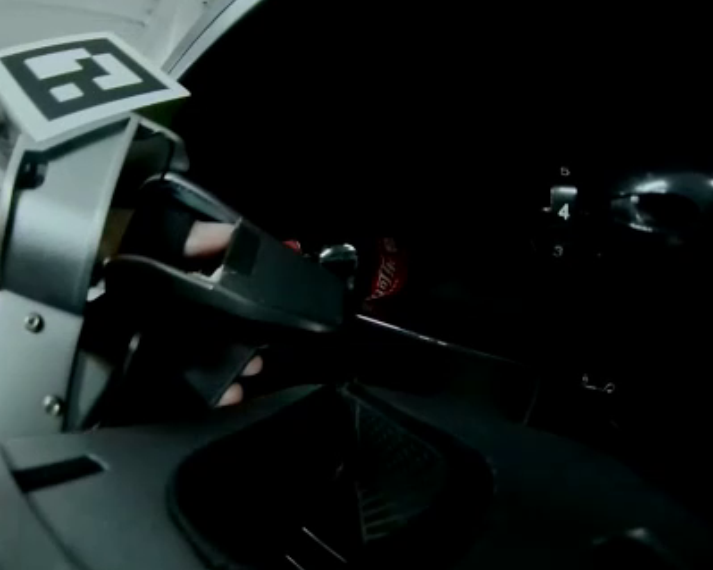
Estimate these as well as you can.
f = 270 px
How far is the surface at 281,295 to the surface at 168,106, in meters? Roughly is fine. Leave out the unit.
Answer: 0.09
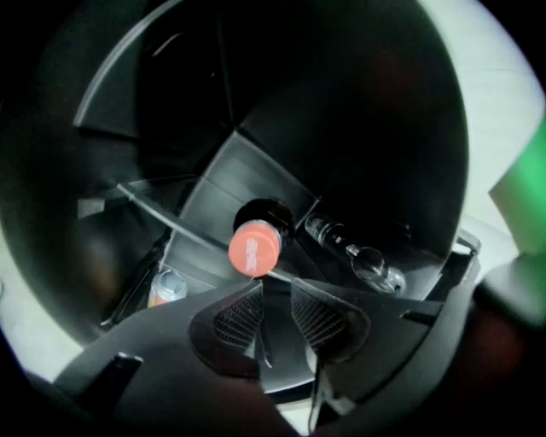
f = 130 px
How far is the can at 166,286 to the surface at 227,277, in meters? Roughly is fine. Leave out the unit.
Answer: 0.24
